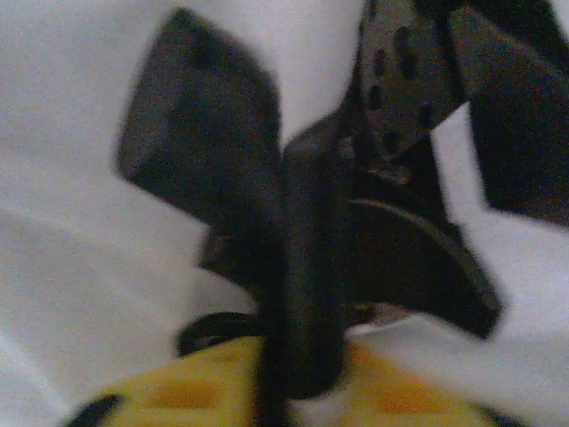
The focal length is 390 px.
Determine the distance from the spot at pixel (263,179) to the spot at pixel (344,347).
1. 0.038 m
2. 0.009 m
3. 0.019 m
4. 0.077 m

1.

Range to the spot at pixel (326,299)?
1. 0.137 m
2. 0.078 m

2.

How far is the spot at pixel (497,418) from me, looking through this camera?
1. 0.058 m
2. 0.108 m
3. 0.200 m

1.

